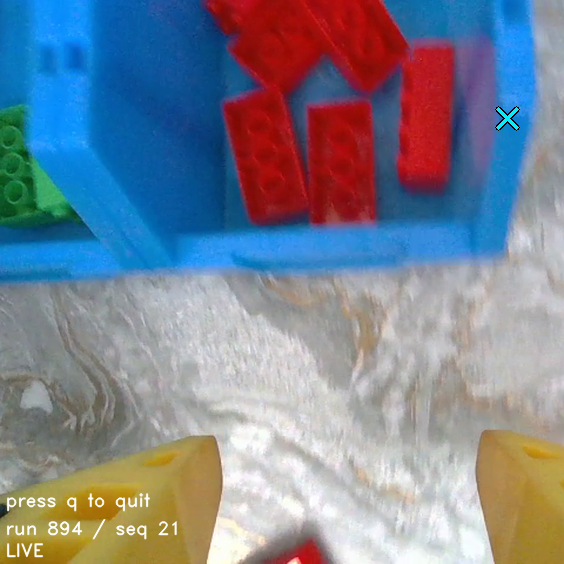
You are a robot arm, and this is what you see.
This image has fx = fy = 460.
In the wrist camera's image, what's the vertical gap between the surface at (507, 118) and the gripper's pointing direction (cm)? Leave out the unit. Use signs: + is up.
5.8

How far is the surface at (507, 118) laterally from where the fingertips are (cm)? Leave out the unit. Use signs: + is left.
-4.7

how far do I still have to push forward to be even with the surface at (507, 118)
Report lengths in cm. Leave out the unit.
7.2

